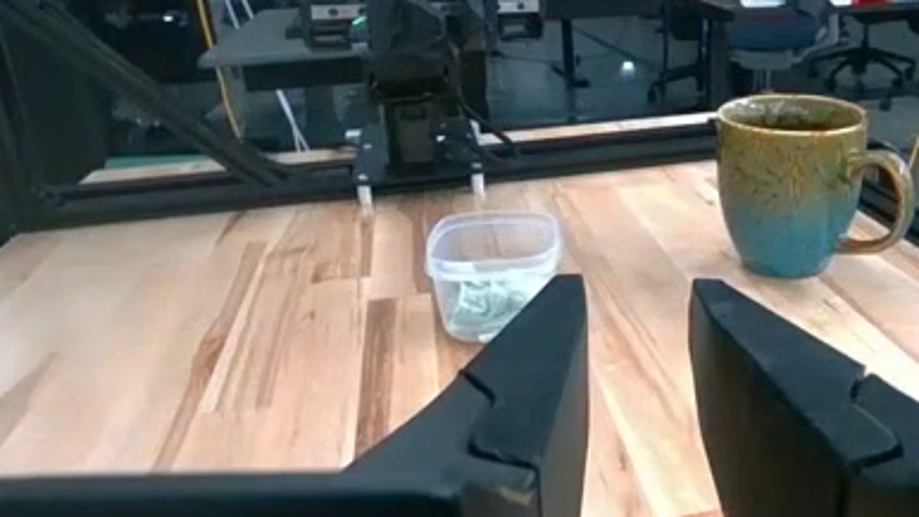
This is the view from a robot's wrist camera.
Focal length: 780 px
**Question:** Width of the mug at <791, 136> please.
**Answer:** 12.1 centimetres

